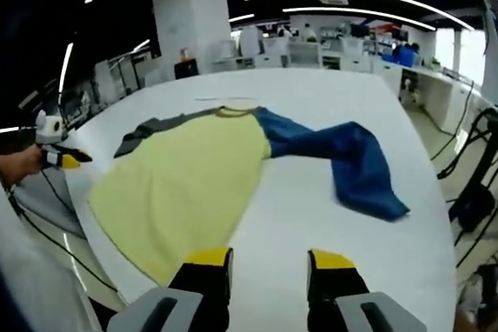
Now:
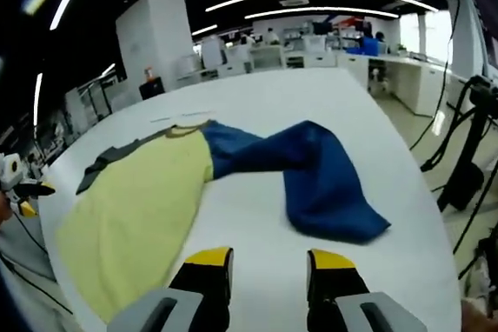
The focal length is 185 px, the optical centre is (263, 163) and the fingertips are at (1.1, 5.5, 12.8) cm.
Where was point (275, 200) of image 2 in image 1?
[325, 181]
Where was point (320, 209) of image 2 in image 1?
[361, 191]
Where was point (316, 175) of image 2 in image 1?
[359, 165]
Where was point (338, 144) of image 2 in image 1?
[377, 144]
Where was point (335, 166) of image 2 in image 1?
[374, 161]
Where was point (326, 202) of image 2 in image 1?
[365, 186]
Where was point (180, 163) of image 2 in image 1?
[238, 140]
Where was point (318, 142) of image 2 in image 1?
[362, 140]
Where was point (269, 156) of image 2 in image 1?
[320, 146]
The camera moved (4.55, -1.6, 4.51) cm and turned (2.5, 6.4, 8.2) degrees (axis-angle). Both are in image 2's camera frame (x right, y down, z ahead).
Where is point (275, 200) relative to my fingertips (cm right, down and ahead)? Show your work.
In image 1: (325, 181)
Lens distortion: too large to triangulate
Depth by eye ≈ 19.6 cm
Right of the camera = (x − centre x) × depth ÷ focal length = (275 − 263) × 19.6 ÷ 185 = 1.3 cm
Down from the camera = (y − centre y) × depth ÷ focal length = (200 − 163) × 19.6 ÷ 185 = 3.9 cm
From the fingertips = (right, down, depth) − fingertips = (1.3, 3.9, 19.6) − (1.1, 5.5, 12.8) = (0.2, -1.6, 6.8) cm
Between the fingers? no
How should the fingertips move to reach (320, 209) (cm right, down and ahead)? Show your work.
In image 1: (361, 191)
Lens distortion: large, but it mostly cancels out here
Without the rotation = (361, 191) rotated by (-2.5, -6.4, -8.2) degrees = (340, 185)
Disparity in y = 185 − 209 = -24 px
Pixels from centre = 185 − 163 = 22 px
Depth = (focal length × move down − pixels from centre × move ahead) ÷ disparity = (185 × (-1.6) − 22 × 4.51) ÷ (-24) = (-296 − 99.22) ÷ (-24) = -395.22 ÷ (-24) = 16.5 cm
Right of the camera ≈ 5.5 cm
Down from the camera ≈ 4.4 cm
From the fingertips = (right, down, depth) − fingertips = (5.5, 4.4, 16.5) − (1.1, 5.5, 12.8) = (4.4, -1.1, 3.7) cm
Between the fingers? no
